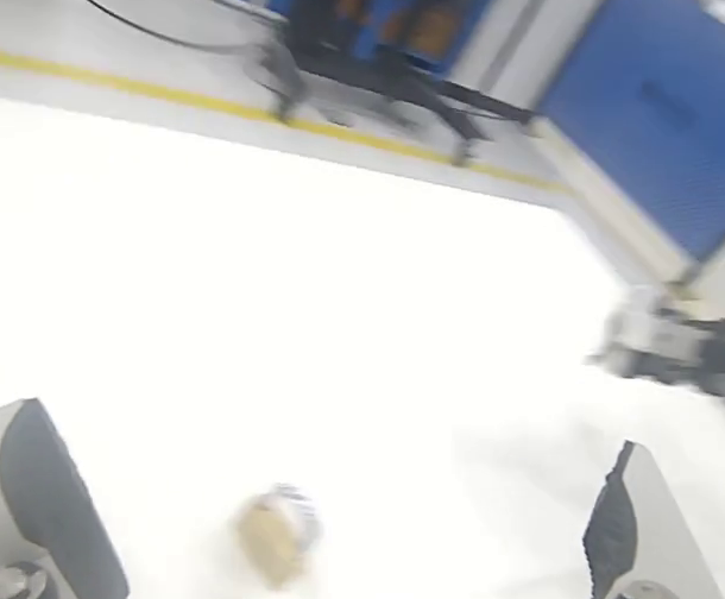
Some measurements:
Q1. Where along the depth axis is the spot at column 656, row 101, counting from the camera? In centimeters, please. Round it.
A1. 320 centimeters.

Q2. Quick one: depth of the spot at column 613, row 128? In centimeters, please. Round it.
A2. 339 centimeters.

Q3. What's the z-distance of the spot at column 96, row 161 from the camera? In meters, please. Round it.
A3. 0.47 meters.

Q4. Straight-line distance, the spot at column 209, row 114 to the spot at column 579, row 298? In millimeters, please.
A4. 1741 millimeters.

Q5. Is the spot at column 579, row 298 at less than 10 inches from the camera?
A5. No.

